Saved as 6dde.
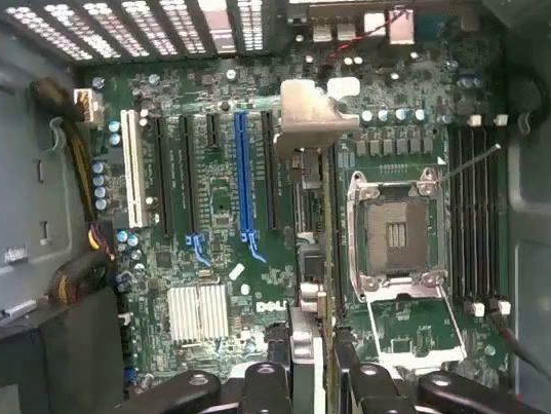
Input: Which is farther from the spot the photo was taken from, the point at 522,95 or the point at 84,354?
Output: point at 522,95
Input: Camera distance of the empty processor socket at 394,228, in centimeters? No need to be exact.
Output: 31
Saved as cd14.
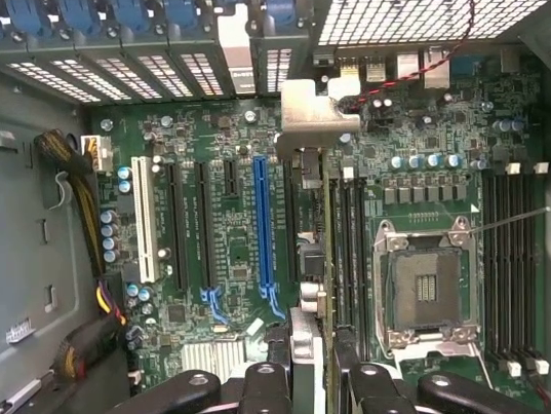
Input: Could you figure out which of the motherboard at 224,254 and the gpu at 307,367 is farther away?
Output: motherboard
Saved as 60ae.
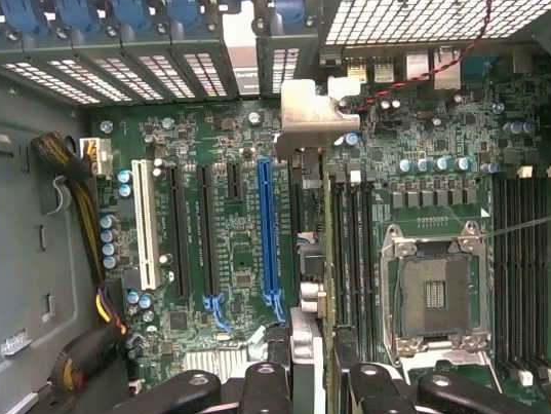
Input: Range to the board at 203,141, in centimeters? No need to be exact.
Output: 28
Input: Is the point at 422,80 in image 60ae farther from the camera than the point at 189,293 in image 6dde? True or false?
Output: false
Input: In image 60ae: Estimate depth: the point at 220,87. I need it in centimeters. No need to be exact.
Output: 24
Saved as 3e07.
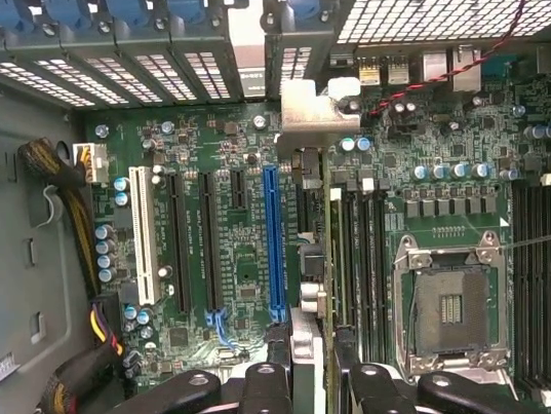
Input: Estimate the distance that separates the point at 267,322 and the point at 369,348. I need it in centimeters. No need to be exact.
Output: 7
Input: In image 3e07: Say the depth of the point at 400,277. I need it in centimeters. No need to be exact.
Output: 26
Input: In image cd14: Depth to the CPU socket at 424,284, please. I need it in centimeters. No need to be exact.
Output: 29
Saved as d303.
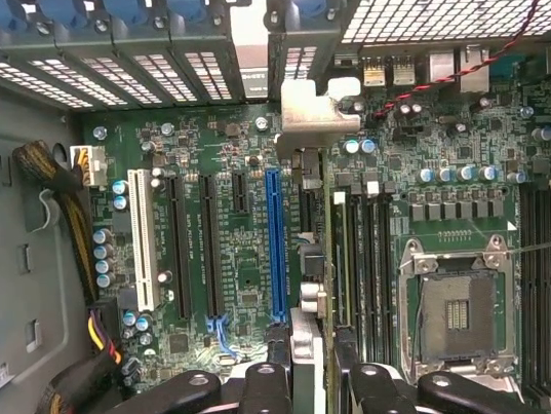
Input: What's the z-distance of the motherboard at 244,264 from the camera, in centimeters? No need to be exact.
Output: 26
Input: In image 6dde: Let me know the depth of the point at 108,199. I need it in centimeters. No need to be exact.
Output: 31
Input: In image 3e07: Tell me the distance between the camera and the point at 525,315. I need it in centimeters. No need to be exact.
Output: 26
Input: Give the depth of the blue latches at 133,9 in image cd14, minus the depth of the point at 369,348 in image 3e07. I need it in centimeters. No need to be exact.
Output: -10
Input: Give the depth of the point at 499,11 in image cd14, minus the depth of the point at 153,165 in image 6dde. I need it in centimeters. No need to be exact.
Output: -10
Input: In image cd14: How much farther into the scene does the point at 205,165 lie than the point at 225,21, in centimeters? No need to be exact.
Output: 10
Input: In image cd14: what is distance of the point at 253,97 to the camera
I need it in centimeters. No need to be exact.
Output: 28
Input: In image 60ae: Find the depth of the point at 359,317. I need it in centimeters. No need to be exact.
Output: 28
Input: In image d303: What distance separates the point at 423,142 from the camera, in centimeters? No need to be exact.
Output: 26
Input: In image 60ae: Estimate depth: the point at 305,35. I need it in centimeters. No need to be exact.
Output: 17
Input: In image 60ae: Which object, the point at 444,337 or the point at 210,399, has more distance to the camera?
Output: point at 444,337
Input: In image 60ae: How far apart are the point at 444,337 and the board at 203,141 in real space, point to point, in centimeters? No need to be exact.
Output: 22
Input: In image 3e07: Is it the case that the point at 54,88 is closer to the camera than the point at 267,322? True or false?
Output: true
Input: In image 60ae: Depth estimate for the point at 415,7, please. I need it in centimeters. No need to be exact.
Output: 19
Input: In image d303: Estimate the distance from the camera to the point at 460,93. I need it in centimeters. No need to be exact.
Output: 23
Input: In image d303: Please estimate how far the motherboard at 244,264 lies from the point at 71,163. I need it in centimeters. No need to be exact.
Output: 12
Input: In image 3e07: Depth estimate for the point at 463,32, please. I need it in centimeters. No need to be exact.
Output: 21
